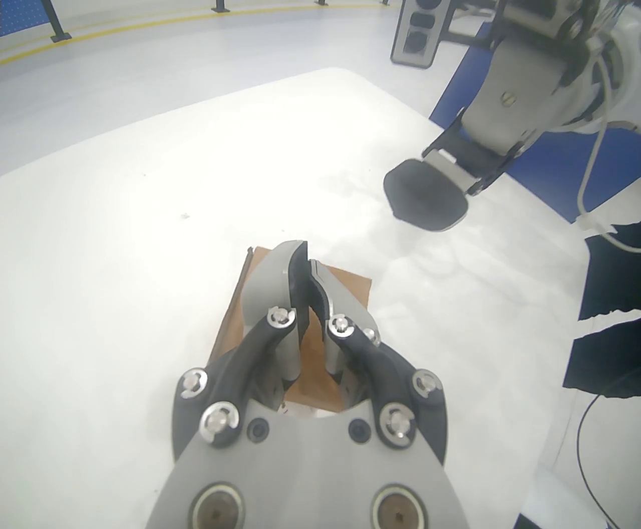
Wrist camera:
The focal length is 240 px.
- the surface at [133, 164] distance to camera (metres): 0.278
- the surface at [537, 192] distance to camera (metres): 0.484
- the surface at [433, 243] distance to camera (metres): 0.300
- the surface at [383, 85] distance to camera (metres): 1.963
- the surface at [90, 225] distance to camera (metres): 0.231
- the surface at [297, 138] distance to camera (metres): 0.353
